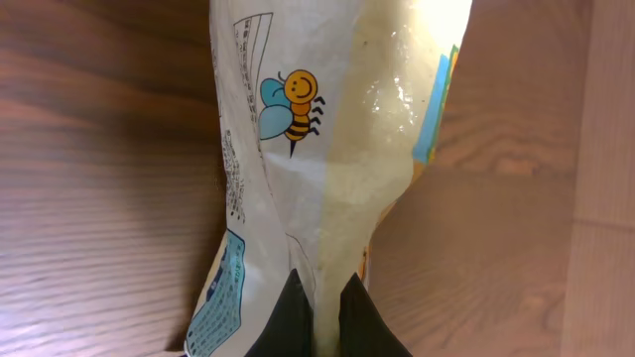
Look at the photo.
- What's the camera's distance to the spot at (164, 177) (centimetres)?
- 15.9 cm
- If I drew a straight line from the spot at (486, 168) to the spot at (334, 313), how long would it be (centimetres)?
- 33.3 cm
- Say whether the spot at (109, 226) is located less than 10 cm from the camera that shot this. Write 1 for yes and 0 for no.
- 0
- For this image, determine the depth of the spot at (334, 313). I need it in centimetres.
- 7.2 cm
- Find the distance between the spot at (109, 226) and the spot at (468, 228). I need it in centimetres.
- 31.6 cm
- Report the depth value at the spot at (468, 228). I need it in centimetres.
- 33.3 cm
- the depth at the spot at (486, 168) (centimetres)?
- 34.8 cm
